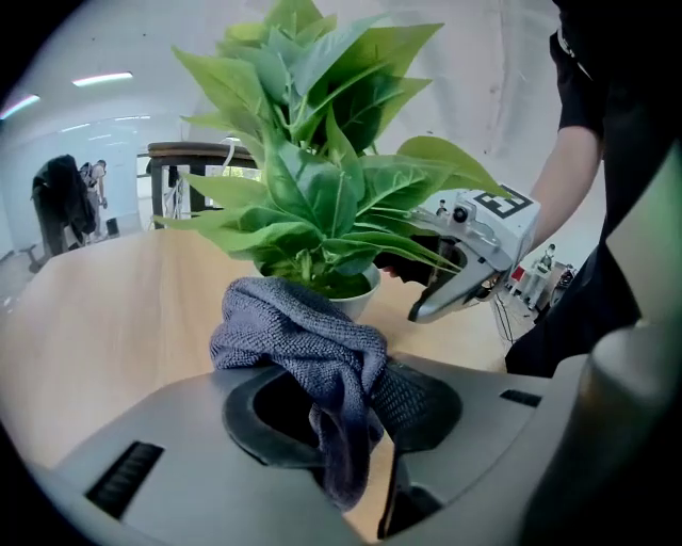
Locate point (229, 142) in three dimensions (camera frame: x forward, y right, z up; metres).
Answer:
(0.421, -0.406, 0.479)

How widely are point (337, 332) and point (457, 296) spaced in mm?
102

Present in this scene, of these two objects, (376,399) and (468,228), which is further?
(468,228)

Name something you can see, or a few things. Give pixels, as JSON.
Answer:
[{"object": "potted plant", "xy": [310, 192]}, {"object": "grey cloth", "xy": [301, 333]}]

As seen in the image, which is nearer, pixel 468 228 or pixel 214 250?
pixel 468 228

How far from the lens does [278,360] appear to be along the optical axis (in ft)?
0.23

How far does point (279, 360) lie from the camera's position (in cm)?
7.0

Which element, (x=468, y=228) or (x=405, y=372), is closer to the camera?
(x=405, y=372)

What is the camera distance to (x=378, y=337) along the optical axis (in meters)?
0.08

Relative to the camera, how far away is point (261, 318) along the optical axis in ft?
0.23

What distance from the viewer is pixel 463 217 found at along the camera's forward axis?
0.14m

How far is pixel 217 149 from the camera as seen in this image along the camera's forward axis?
0.40 m

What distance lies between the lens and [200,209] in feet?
1.58

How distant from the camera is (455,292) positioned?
11.2 cm

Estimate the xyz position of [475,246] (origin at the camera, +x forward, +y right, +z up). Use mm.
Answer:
(131, 133, 26)

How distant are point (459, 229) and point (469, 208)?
0.03 meters

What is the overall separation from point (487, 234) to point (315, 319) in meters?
0.19
